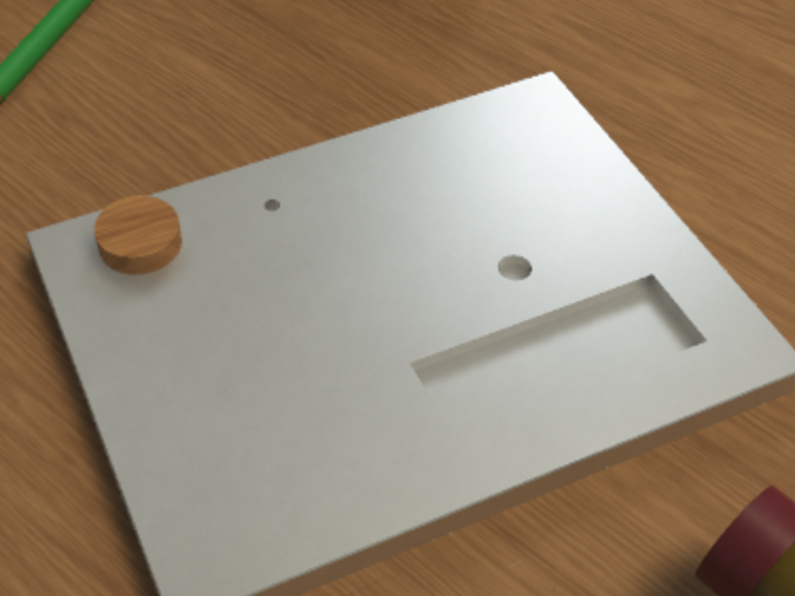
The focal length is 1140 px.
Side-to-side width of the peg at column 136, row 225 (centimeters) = 3
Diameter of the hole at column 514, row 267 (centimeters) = 1
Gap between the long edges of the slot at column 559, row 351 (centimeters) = 3
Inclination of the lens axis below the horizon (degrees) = 50
